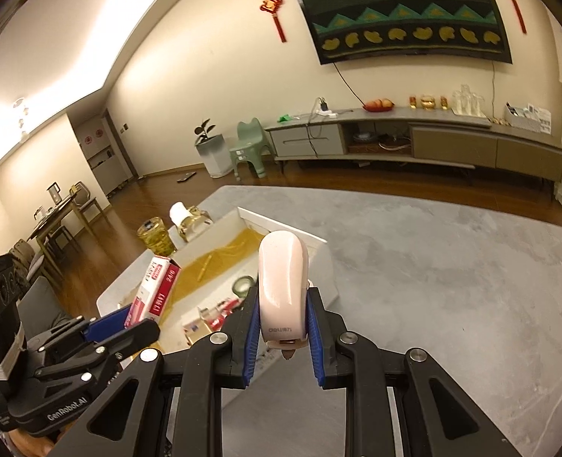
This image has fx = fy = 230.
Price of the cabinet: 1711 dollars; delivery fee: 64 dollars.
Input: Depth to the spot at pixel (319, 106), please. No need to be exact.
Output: Close to 1613 millimetres.
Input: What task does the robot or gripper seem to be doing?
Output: It seems to be moving small items into or out of an open white box on the table.
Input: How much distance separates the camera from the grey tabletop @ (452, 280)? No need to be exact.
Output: 303 millimetres, roughly.
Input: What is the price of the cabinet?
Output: The price of the cabinet is 1711 dollars.
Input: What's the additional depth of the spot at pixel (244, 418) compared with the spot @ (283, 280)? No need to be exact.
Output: The gap is 128 millimetres.
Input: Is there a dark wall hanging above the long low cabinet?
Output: Yes, a dark wall hanging is above the long low cabinet.
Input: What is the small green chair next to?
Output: The small green chair is next to a potted plant.
